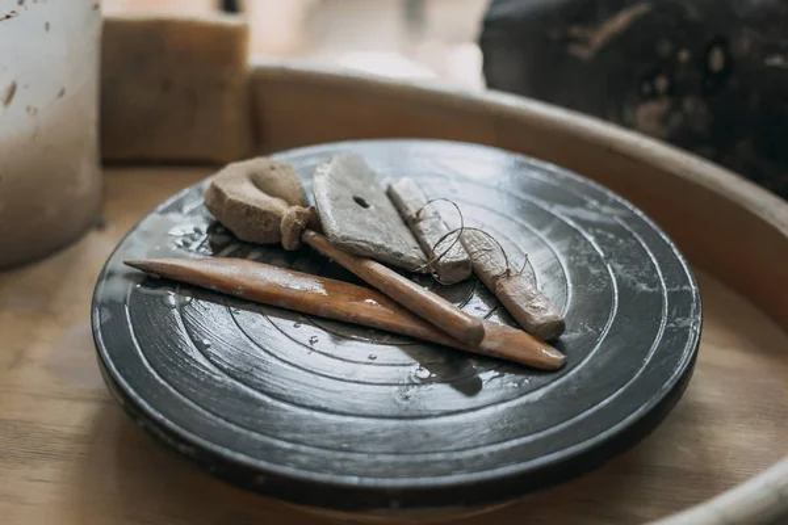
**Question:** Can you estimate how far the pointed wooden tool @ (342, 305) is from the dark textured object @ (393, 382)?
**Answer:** About 0.053 m.

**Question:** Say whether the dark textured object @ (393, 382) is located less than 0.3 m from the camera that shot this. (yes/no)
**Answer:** No.

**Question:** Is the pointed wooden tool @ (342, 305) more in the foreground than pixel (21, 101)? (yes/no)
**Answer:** Yes.

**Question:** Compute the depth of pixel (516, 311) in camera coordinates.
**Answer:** About 0.587 m.

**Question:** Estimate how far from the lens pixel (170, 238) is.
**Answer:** About 0.653 m.

